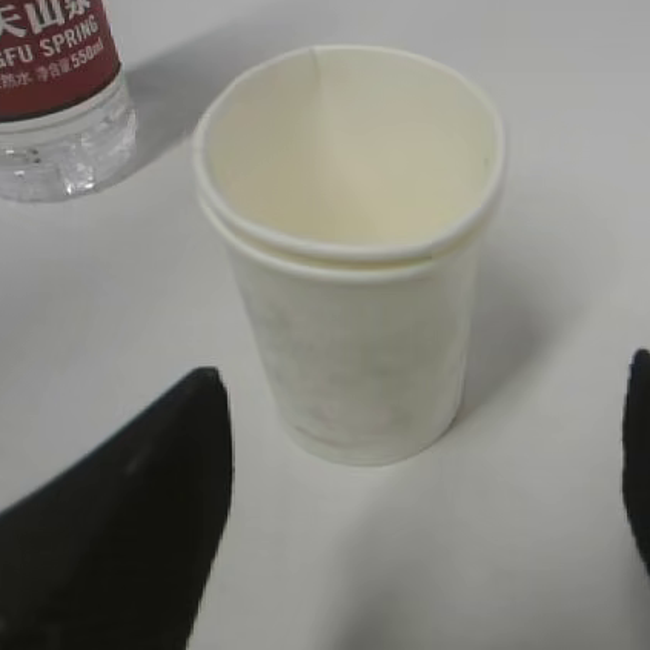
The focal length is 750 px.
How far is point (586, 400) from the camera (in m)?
0.21
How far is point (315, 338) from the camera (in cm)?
15.3
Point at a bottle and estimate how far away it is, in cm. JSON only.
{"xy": [37, 111], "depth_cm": 25.6}
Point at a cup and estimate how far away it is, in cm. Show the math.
Position in the image: (348, 159)
Endpoints: (294, 438), (369, 48)
Apparent size = sqrt((369 - 294)^2 + (438 - 48)^2) = 397 px
True size: about 10.2 cm
Depth = focal length * true size / apparent size = 750 * 10.2 / 397 = 19.3 cm
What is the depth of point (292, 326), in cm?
15.2
